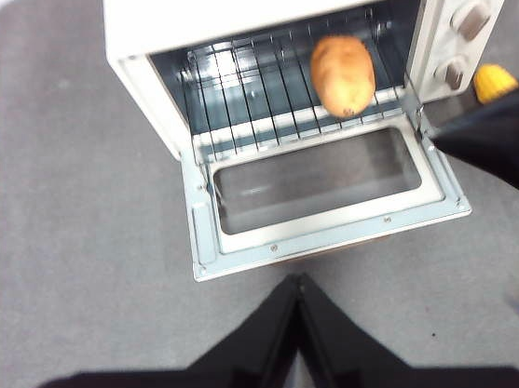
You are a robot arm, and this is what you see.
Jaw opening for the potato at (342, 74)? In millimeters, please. Around 62 millimeters across.
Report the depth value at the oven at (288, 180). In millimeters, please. Its depth is about 516 millimeters.
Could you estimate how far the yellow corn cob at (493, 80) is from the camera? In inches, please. It's 20.1 inches away.
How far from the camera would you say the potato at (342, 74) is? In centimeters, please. I'd estimate 40.7 centimeters.
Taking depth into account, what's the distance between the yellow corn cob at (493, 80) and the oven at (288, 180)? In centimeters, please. approx 27.4 centimeters
